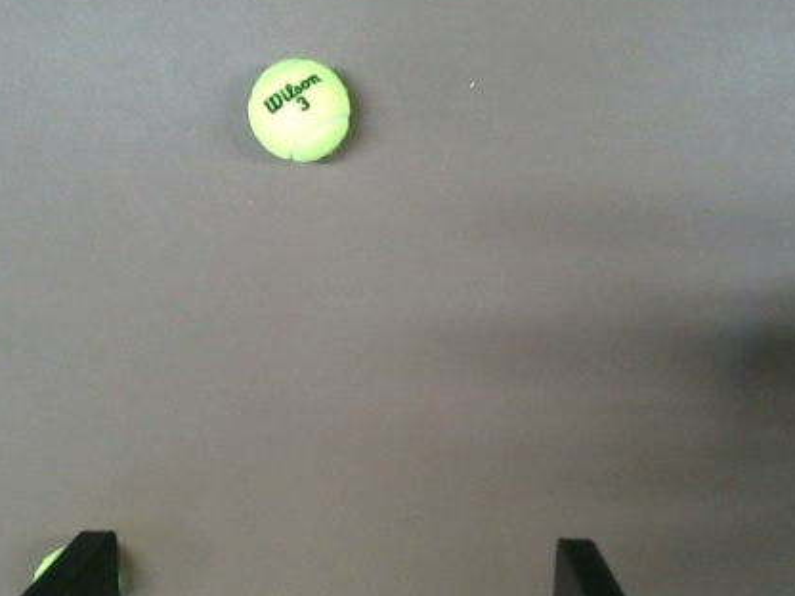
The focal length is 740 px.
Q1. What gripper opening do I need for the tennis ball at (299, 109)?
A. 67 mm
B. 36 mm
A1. A.

